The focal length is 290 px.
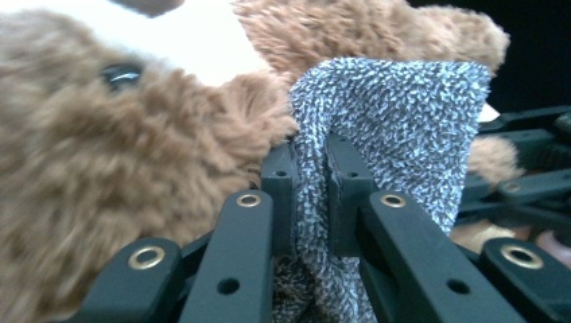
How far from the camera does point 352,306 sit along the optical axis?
3.63 inches

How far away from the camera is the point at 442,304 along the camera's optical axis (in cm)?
4.6

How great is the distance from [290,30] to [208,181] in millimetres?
83

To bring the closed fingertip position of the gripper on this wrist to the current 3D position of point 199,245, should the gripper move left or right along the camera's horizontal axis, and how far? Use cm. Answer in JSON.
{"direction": "left", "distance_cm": 3.0}

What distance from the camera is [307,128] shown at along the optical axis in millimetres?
99

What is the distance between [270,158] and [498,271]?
0.211 ft

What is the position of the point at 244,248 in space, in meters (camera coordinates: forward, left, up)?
(0.059, 0.008, -0.017)

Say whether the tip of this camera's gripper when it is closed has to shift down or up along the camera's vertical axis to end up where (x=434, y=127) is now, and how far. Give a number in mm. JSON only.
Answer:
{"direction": "up", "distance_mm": 19}

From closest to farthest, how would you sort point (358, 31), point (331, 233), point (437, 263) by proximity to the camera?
point (437, 263), point (331, 233), point (358, 31)

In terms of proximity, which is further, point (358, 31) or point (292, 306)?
point (358, 31)

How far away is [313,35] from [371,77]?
0.054 meters

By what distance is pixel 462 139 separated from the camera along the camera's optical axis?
0.340 ft

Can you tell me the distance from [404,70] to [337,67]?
0.076 ft

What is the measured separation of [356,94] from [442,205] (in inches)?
2.04

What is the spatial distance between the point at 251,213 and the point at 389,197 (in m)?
0.036

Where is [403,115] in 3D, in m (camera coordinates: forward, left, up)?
(0.101, -0.041, 0.016)

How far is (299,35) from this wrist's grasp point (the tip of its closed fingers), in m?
0.073

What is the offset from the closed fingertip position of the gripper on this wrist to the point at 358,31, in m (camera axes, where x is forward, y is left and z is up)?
(0.031, -0.027, 0.072)

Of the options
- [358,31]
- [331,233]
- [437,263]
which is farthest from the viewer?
[358,31]

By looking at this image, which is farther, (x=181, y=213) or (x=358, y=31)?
(x=358, y=31)

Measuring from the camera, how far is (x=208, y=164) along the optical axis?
110mm

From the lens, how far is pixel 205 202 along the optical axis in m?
0.109

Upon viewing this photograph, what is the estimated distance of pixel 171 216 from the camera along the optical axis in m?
0.106

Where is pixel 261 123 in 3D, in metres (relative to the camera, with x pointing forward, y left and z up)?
(0.101, 0.008, 0.013)

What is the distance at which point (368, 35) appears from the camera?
144 mm

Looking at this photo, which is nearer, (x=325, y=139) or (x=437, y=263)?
(x=437, y=263)

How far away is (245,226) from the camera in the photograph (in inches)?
2.55
